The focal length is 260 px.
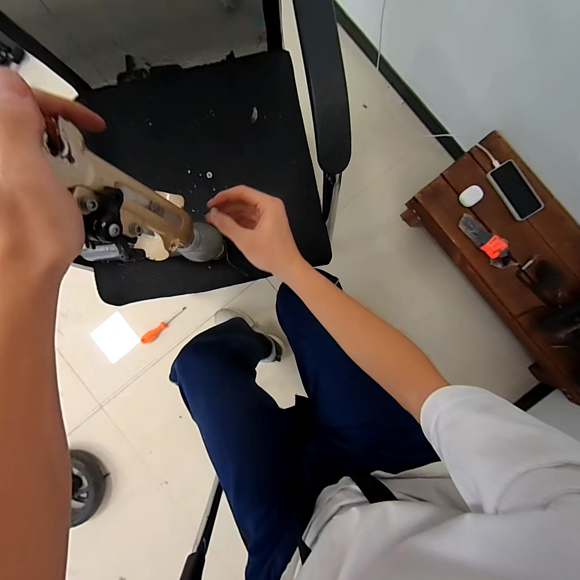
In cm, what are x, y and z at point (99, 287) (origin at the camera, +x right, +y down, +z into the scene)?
(-38.4, -0.5, 52.6)

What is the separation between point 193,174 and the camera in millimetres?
516

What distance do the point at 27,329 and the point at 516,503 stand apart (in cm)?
35.5

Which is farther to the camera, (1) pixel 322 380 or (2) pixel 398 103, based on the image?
(2) pixel 398 103

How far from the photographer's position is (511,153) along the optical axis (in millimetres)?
728

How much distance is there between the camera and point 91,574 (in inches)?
37.47

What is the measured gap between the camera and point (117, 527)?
98.3 centimetres

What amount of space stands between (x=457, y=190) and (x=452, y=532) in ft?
2.624

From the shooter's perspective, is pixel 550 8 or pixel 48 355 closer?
pixel 48 355

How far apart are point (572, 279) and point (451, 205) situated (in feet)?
1.211

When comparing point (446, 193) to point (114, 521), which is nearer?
point (446, 193)

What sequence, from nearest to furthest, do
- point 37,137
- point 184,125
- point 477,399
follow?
point 37,137 → point 477,399 → point 184,125

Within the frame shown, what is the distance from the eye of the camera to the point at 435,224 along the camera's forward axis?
29.97 inches

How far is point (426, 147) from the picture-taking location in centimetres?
91.7

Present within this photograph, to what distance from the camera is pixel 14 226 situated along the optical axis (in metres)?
0.152

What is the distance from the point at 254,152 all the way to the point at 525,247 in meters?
0.776

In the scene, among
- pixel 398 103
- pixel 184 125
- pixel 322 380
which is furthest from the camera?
pixel 398 103

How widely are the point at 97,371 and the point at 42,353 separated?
105.5cm

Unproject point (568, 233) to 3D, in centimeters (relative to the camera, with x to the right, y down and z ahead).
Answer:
(75.8, -15.3, 70.9)

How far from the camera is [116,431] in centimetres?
98.7

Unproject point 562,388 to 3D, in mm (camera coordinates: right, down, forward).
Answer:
(823, 297, 787)

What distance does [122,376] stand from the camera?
1.033 m

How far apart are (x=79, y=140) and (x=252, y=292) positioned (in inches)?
30.83
